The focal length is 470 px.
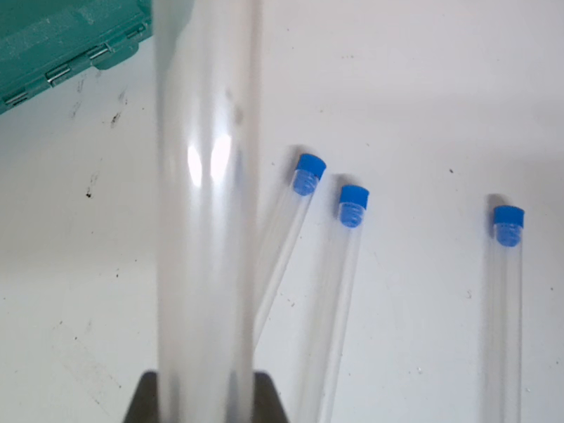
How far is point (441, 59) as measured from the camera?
34.3 cm

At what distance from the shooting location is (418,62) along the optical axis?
13.25 inches

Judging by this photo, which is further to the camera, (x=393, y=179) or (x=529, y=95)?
(x=529, y=95)

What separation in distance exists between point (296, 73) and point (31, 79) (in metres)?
0.163

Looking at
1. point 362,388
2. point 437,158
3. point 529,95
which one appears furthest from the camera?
point 529,95

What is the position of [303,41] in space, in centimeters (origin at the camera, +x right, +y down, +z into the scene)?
(1.3, -10.8, 31.1)

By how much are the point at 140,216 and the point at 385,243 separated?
5.66 inches

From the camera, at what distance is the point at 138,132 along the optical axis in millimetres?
264

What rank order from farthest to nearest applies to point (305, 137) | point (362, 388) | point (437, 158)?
1. point (437, 158)
2. point (305, 137)
3. point (362, 388)

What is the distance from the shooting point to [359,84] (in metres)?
0.317

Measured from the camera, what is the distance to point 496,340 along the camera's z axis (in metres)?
0.305

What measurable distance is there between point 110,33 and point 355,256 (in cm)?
18.2

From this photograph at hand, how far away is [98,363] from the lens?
235 mm

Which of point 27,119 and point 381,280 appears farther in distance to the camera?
point 381,280

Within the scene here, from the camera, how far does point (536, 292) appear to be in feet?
1.054

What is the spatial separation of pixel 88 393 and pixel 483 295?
227mm

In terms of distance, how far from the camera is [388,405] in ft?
0.910

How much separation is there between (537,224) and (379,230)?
0.359 feet

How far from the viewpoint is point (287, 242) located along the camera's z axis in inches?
10.95

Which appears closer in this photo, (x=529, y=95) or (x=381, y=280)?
(x=381, y=280)

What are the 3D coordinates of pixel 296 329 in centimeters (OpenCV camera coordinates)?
(0.5, 5.7, 27.0)

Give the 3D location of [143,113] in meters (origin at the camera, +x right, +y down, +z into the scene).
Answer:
(-0.083, -0.055, 0.267)

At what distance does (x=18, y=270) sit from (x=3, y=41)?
0.108 meters
